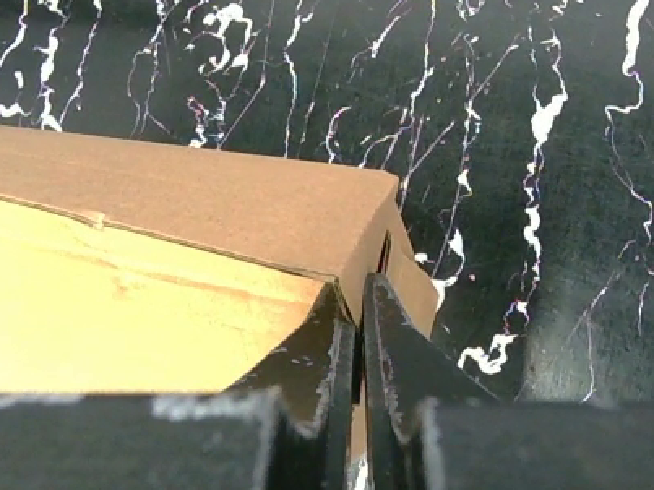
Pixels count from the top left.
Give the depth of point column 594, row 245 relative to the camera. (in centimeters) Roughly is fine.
31

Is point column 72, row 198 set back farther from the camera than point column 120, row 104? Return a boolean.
false

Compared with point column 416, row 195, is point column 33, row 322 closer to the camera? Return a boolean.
true

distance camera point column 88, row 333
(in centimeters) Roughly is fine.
16

